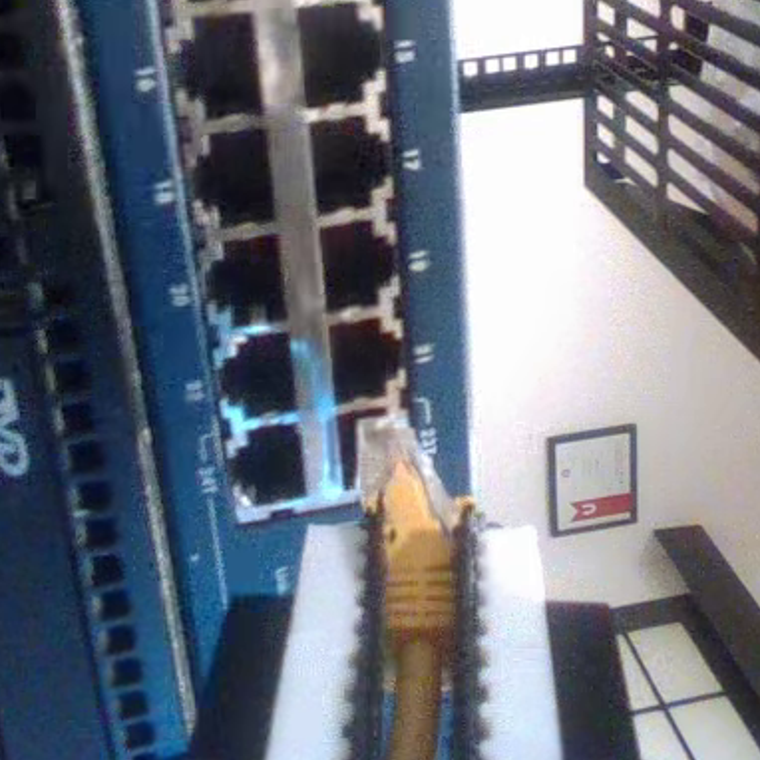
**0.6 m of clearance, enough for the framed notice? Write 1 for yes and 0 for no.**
1

